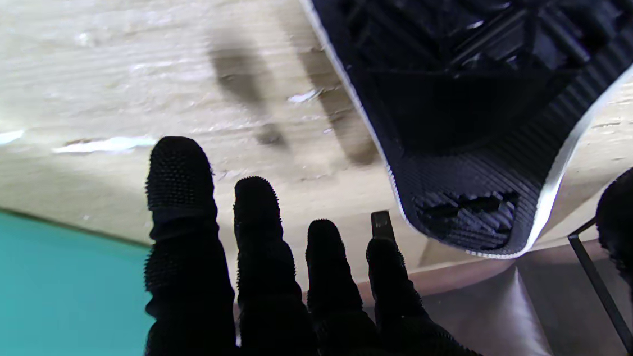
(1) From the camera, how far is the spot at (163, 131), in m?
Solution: 0.144 metres
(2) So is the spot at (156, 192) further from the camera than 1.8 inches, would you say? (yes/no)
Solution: Yes
